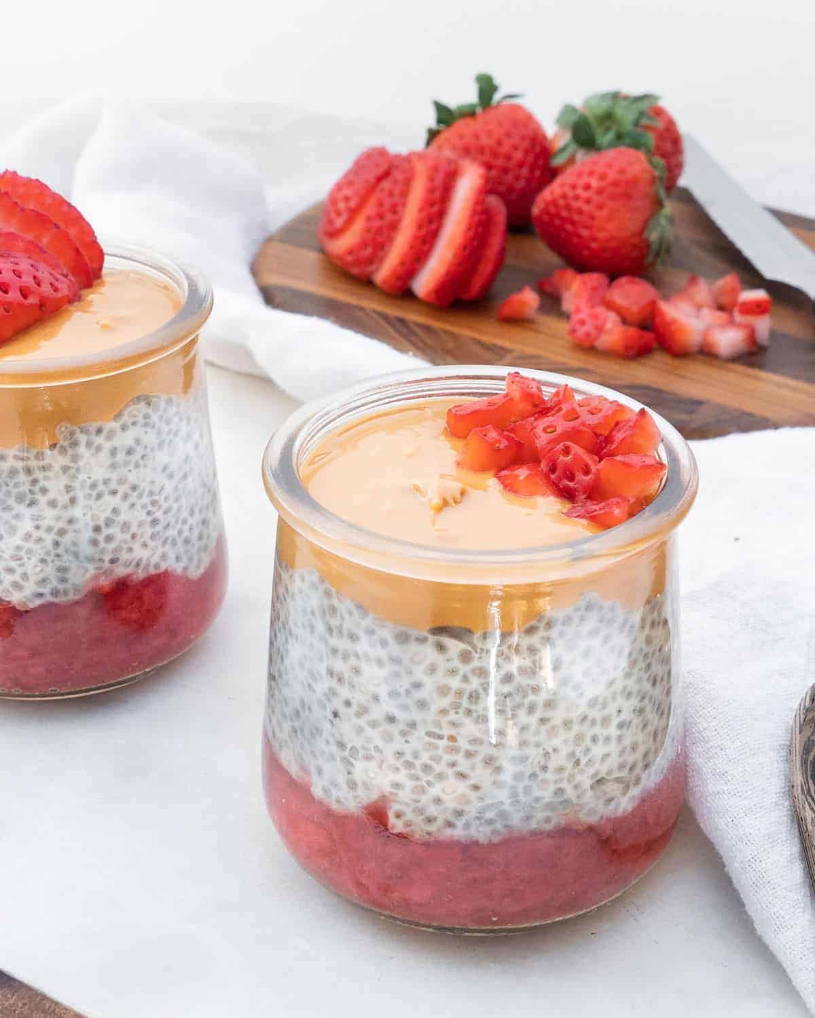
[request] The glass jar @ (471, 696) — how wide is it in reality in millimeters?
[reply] The glass jar @ (471, 696): about 67 mm.
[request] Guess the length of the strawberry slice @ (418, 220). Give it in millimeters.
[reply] I'd say 41 mm.
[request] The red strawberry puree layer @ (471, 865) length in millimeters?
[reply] Best guess, 58 mm.
